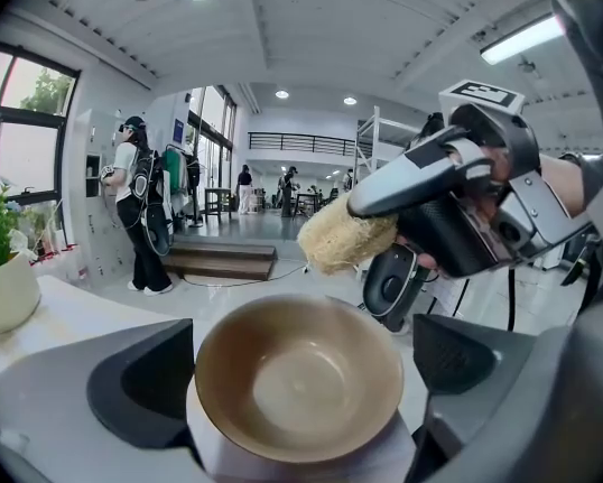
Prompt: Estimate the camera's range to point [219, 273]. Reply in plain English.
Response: It's 178cm away.

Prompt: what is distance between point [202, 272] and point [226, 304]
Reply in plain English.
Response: roughly 65cm

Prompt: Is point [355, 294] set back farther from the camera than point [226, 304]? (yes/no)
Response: Yes.

